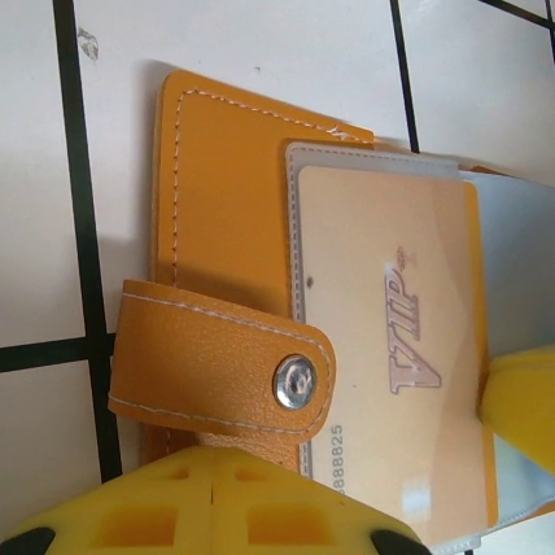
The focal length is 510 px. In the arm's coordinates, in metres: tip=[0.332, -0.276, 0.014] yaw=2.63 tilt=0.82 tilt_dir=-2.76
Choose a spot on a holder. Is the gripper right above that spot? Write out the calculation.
Holder: at (219, 191)
Spot straight below the gripper: (195, 467)
Gap right in the image ≈ 0.000 m
Gap up in the image ≈ 0.053 m
Image right, in the arm's axes = (cos(yaw), sin(yaw)) = (cos(2.63), sin(2.63)) = (-0.872, 0.490)
Image up, in the arm's axes = (-sin(yaw), cos(yaw)) = (-0.490, -0.872)
Move = gap right * image right + gap up * image up = 0.000 * (-0.872, 0.490) + 0.053 * (-0.490, -0.872) = (-0.026, -0.046) m
Target = tip + move = (0.332, -0.276) + (-0.026, -0.046) = (0.306, -0.322) m
Length of the move = sqrt((-0.026)^2 + (-0.046)^2) = 0.053 m
Lined up (within 0.02 m)? 0.053 >= 0.02, so no
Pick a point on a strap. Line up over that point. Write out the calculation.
Strap: at (201, 367)
Spot straight below the gripper: (195, 467)
Gap right in the image ≈ -0.012 m
Gap up in the image ≈ 0.020 m
Image right, in the arm's axes = (cos(yaw), sin(yaw)) = (cos(2.63), sin(2.63)) = (-0.872, 0.490)
Image up, in the arm's axes = (-sin(yaw), cos(yaw)) = (-0.490, -0.872)
Move = gap right * image right + gap up * image up = -0.012 * (-0.872, 0.490) + 0.020 * (-0.490, -0.872) = (0.001, -0.023) m
Target = tip + move = (0.332, -0.276) + (0.001, -0.023) = (0.333, -0.299) m
Length of the move = sqrt(0.001^2 + (-0.023)^2) = 0.023 m
Lined up already (within 0.02 m)? 0.023 >= 0.02, so no
